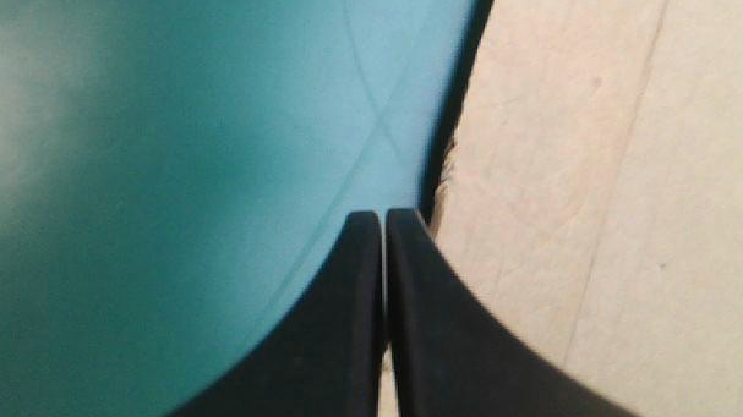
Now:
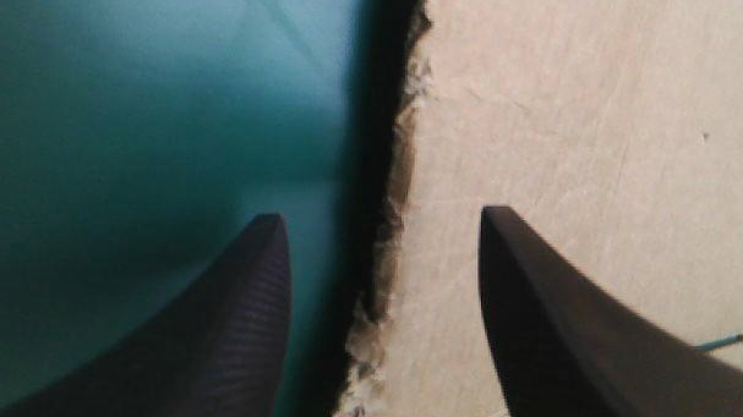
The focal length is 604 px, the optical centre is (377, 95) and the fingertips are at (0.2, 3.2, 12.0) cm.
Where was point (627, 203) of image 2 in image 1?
[594, 297]
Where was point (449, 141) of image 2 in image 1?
[463, 210]
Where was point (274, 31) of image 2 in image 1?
[383, 139]
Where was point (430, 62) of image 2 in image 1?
[455, 164]
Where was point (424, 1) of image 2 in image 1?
[450, 132]
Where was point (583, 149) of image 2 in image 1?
[554, 244]
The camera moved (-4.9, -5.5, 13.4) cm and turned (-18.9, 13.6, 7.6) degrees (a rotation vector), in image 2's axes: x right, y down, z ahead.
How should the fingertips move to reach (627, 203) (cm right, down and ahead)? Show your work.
Match in image 1: (594, 297)
Lens distortion: small
Corrected for the turn = (594, 297) rotated by (18.9, -13.6, -7.6) degrees = (445, 67)
Parallax in x = 445 - 627 = -182 px
Pixels from centre = 445 - 377 = 68 px
Depth = (focal length * move right - pixels from centre * move ahead) / parallax = (604 * (-4.9) - 68 * 13.4) / (-182) = (-2959.6 - 911.2) / (-182) = -3870.8 / (-182) = 21.3 cm
Right of the camera = (x - centre x) * depth / focal length = (627 - 377) * 21.3 / 604 = 8.8 cm
Down from the camera = (y - centre y) * depth / focal length = (203 - 95) * 21.3 / 604 = 3.8 cm
From the fingertips = (right, down, depth) - fingertips = (8.8, 3.8, 21.3) - (0.2, 3.2, 12.0) = (8.6, 0.6, 9.3) cm
Between the fingers? no
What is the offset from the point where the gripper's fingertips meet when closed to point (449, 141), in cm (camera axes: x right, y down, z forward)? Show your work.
Match in image 1: (463, 210)
Lens distortion: small
Corrected for the turn = (463, 210) rotated by (18.9, -13.6, -7.6) degrees = (319, 6)
Parallax in y = 6 - 141 = -135 px
Pixels from centre = 6 - 95 = -89 px
Depth = (focal length * move down - pixels from centre * move ahead) / parallax = (604 * (-5.5) - (-89) * 13.4) / (-135) = (-3322 - (-1192.6)) / (-135) = -2129.4 / (-135) = 15.8 cm
Right of the camera = (x - centre x) * depth / focal length = (449 - 377) * 15.8 / 604 = 1.9 cm
Down from the camera = (y - centre y) * depth / focal length = (141 - 95) * 15.8 / 604 = 1.2 cm
From the fingertips = (right, down, depth) - fingertips = (1.9, 1.2, 15.8) - (0.2, 3.2, 12.0) = (1.7, -2.0, 3.8) cm
Between the fingers? no
